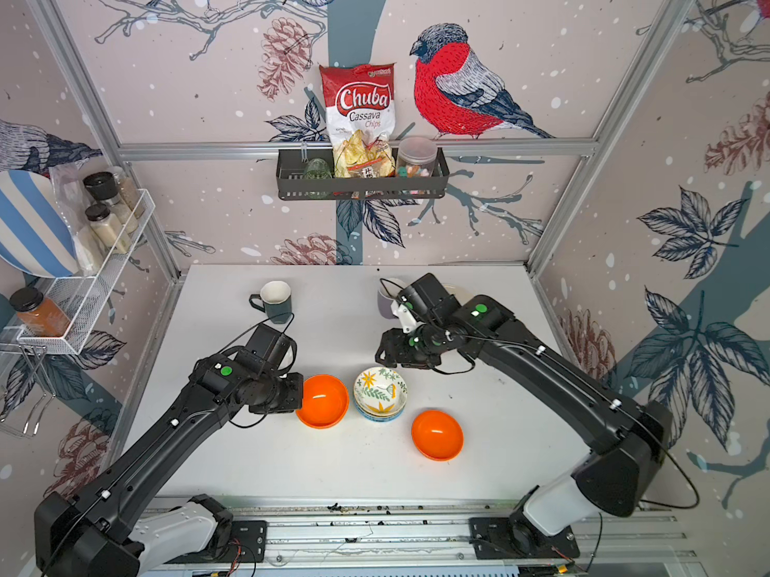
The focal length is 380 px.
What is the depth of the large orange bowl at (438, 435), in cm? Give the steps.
Real span: about 10.5 cm
Edge pixels: (438, 410), (438, 460)
Apparent span = 460 - 410 = 50 px
Distance from the camera = focal length * real span / apparent span = 380 * 10.5 / 50 = 79.8 cm
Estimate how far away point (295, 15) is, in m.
0.764
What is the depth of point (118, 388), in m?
0.976
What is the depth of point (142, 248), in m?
1.113
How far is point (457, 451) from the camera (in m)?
0.811
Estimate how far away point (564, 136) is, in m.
0.953
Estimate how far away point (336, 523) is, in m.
0.778
